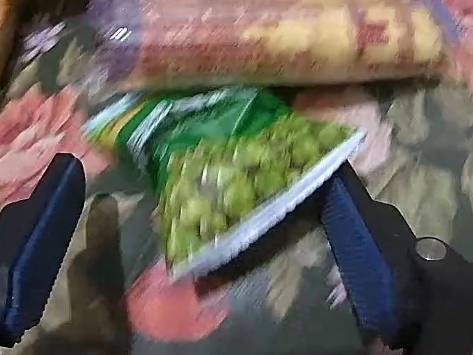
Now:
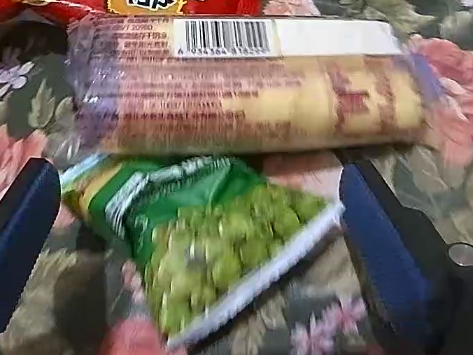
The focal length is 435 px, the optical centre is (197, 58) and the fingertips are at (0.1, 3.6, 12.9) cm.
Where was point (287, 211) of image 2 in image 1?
[307, 138]
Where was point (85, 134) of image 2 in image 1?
[108, 68]
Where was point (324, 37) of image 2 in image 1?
out of view
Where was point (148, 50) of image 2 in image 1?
out of view
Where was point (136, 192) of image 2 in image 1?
[158, 123]
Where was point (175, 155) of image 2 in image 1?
[198, 87]
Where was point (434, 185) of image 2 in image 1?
[462, 119]
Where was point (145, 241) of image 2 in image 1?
[162, 170]
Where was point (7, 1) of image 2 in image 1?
out of view
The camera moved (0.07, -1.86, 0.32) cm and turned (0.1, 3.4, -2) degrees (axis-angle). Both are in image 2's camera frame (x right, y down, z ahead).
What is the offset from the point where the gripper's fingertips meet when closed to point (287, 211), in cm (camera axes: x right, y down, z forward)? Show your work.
Same point in image 1: (307, 138)
Lens distortion: too large to triangulate
Estimated depth ≈ 11.2 cm
Right of the camera ≈ 2.5 cm
Down from the camera ≈ 4.2 cm
From the fingertips = (right, down, depth) - fingertips = (2.5, 4.2, 11.2) - (0.1, 3.6, 12.9) = (2.4, 0.6, -1.7) cm
Between the fingers? maybe
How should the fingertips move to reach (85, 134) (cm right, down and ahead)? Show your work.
Same point in image 1: (108, 68)
Lens distortion: small
With the camera's turn undone = (108, 68) rotated by (-0.1, -3.4, 2) degrees = (80, 65)
Parallax in y = 65 - 134 = -69 px
Pixels from centre = 65 - 58 = 7 px
Depth = (focal length * move down - pixels from centre * move ahead) / parallax = (435 * (-1.86) - 7 * 0.32) / (-69) = (-809.1 - 2.24) / (-69) = -811.34 / (-69) = 11.8 cm
Right of the camera = (x - centre x) * depth / focal length = (85 - 197) * 11.8 / 435 = -3.0 cm
Down from the camera = (y - centre y) * depth / focal length = (134 - 58) * 11.8 / 435 = 2.1 cm
From the fingertips = (right, down, depth) - fingertips = (-3.0, 2.1, 11.8) - (0.1, 3.6, 12.9) = (-3.1, -1.5, -1.1) cm
Between the fingers? maybe
